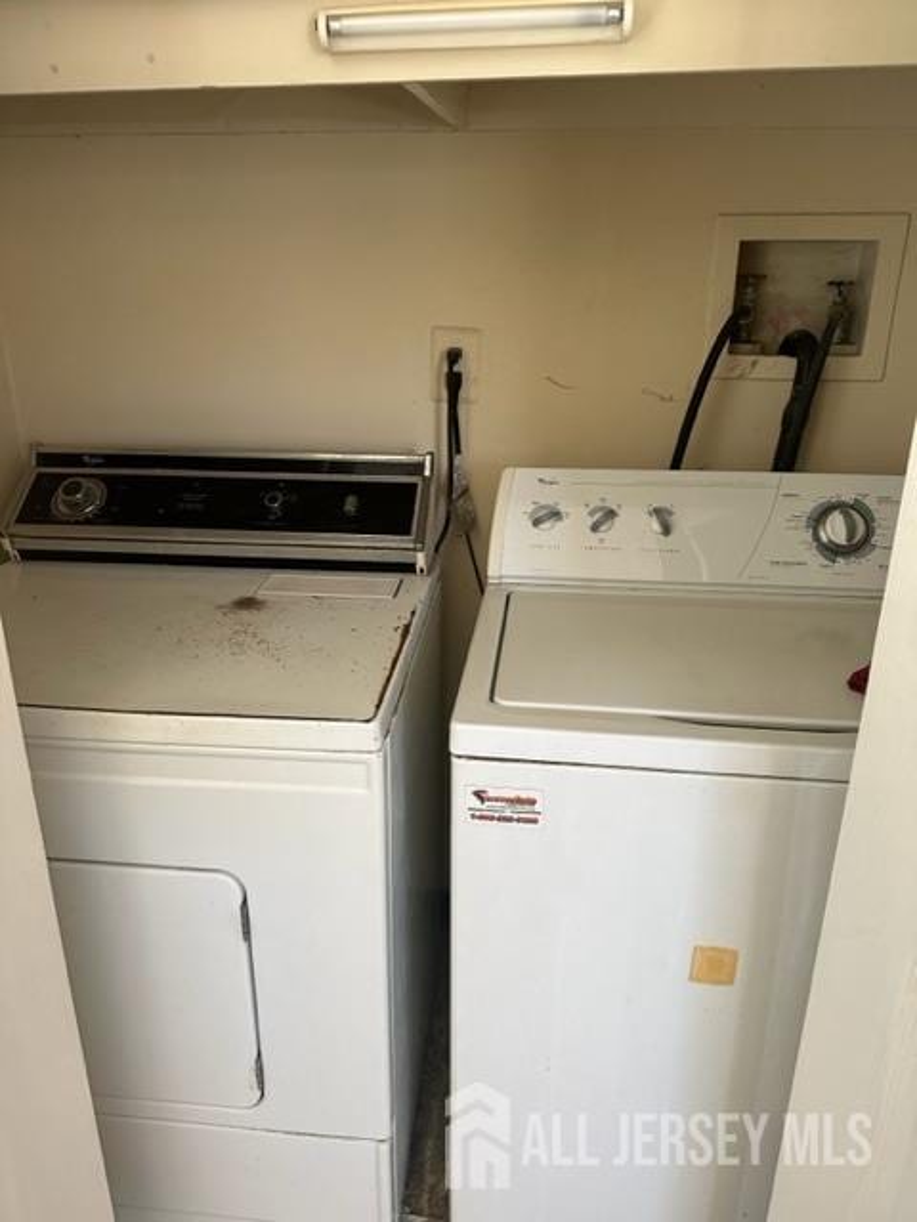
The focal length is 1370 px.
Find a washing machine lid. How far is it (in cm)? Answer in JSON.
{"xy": [688, 655], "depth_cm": 178.1}
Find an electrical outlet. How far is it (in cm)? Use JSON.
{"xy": [469, 361], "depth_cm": 218.6}
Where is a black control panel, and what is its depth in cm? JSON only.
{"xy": [224, 503], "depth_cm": 216.6}
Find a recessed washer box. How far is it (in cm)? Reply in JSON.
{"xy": [809, 287], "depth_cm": 211.3}
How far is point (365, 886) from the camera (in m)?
1.721
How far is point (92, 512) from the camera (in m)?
2.175
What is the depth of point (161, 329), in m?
2.230
